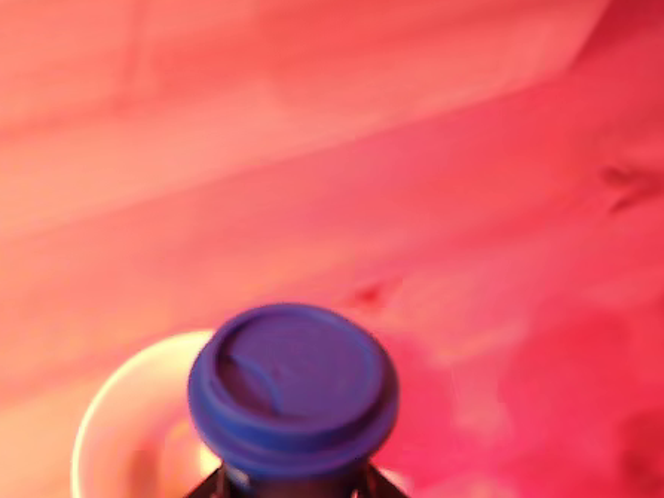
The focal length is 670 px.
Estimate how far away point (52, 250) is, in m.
0.310
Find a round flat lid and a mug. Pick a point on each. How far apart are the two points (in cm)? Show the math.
Round flat lid: at (291, 415), depth ≈ 9.0 cm
Mug: at (100, 467), depth ≈ 21.4 cm
Difference in the image plane ≈ 6.4 cm
Depth difference = 21.4 - 9.0 = 12.4 cm
Distance = √(difference in the image plane² + depth difference²) = √(6.4² + 12.4²) = 14.0 cm
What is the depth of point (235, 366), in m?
0.097
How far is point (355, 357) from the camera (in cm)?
9.7
